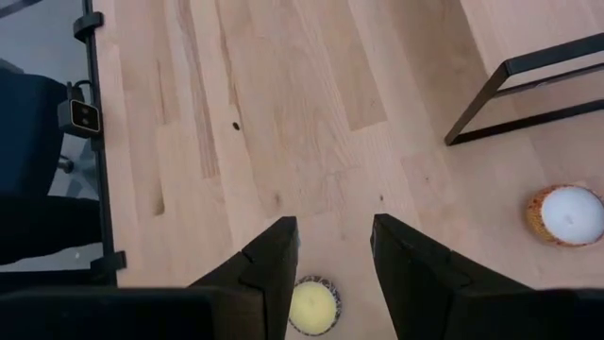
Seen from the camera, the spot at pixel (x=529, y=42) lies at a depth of 22.0 cm.
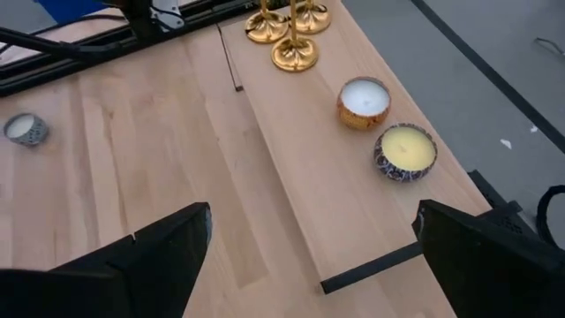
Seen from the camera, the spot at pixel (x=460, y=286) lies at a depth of 8.1 cm.
